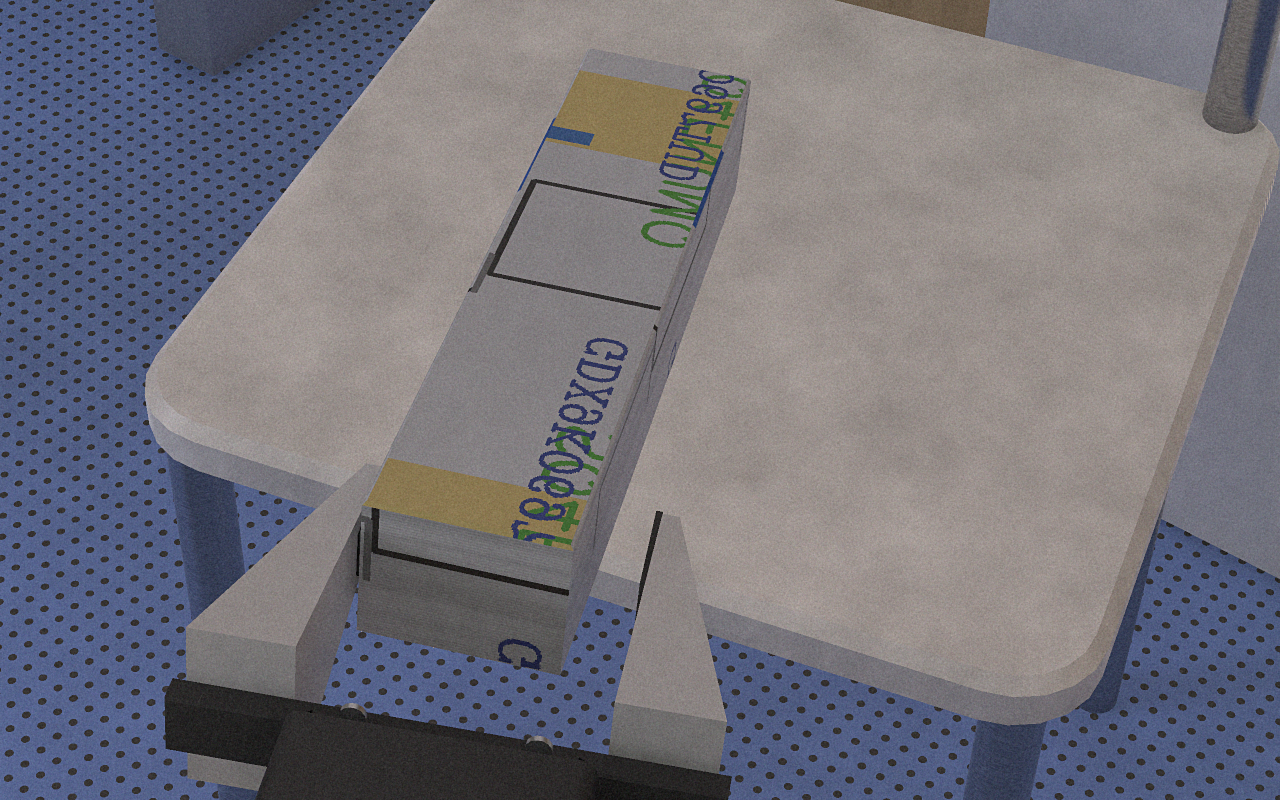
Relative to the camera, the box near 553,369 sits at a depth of 537mm.
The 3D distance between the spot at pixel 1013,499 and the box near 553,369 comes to 585mm.
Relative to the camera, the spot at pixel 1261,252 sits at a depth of 1529mm.
